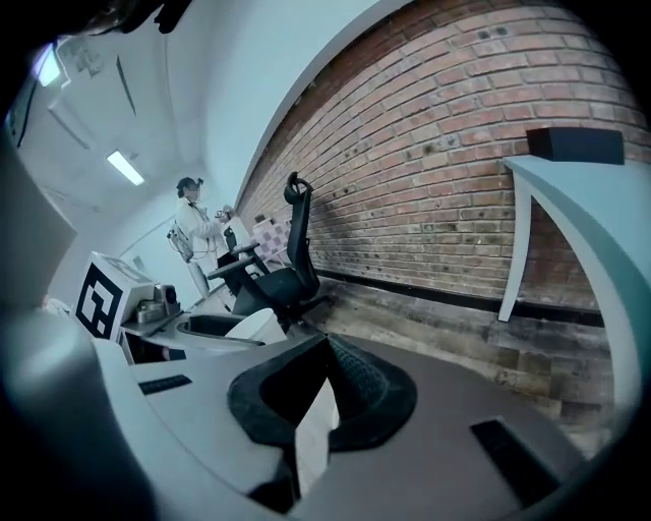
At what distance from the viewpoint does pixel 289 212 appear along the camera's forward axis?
4.915ft

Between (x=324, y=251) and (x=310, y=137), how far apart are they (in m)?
0.941

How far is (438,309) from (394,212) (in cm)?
62.5

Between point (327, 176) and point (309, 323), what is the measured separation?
1078mm

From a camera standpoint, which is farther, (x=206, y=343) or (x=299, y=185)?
(x=299, y=185)

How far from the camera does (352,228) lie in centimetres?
102.6

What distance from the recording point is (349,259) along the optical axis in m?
1.251

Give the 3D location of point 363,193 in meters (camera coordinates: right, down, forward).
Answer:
(0.193, -0.358, 0.808)

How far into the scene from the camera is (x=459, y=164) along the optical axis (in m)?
0.418

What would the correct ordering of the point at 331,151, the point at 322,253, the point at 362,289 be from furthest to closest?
the point at 322,253 > the point at 362,289 > the point at 331,151

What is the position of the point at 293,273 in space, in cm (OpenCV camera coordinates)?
(-25.2, 10.7, 107.6)

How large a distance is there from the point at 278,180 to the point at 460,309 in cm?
171.1

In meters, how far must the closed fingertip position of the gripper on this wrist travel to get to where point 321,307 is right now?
1.219

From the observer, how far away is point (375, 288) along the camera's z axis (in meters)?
1.185

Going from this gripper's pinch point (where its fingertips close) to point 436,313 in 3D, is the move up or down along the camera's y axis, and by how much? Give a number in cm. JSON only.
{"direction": "down", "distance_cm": 26.8}

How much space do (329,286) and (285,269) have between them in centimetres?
51.1

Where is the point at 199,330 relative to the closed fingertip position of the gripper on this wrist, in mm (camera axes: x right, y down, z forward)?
(-144, 31, 32)

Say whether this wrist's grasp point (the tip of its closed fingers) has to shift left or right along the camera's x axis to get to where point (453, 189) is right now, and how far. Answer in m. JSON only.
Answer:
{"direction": "right", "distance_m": 0.504}

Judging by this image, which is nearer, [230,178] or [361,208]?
[361,208]

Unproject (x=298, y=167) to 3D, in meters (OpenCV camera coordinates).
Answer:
(-0.226, -0.676, 1.038)

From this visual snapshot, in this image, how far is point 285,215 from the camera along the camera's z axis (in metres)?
1.602

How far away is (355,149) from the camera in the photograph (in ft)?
2.227

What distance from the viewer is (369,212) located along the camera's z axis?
85.3 cm

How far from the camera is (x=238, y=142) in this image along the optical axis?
3.857ft

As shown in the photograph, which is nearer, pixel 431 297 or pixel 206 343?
pixel 206 343

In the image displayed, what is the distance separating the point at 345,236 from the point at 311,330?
746mm

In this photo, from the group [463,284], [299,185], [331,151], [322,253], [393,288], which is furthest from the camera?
[322,253]
